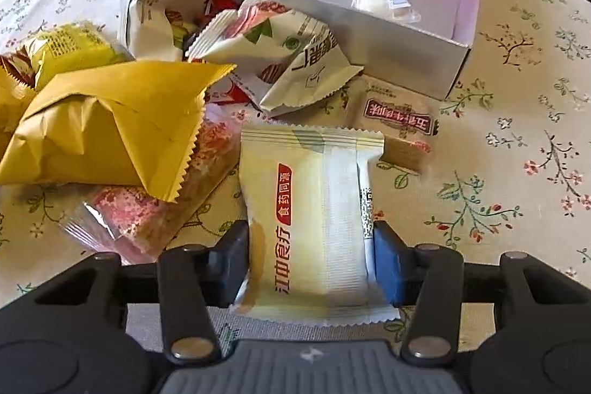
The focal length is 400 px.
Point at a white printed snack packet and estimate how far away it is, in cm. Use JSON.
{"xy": [290, 61], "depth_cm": 19.7}
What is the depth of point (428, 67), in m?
0.23
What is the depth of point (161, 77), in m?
0.15
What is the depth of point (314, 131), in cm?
15.3
